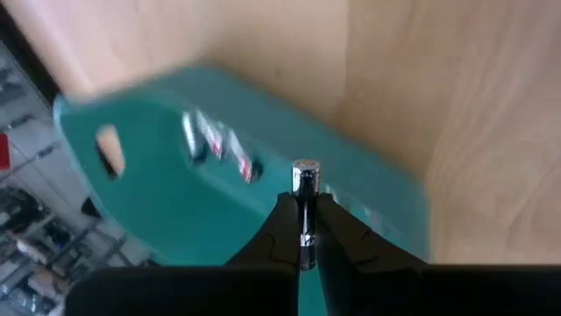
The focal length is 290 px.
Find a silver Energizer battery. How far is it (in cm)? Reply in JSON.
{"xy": [304, 167], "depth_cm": 9.5}
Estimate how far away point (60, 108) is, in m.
0.129
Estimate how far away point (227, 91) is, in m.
0.156
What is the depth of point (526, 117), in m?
0.116
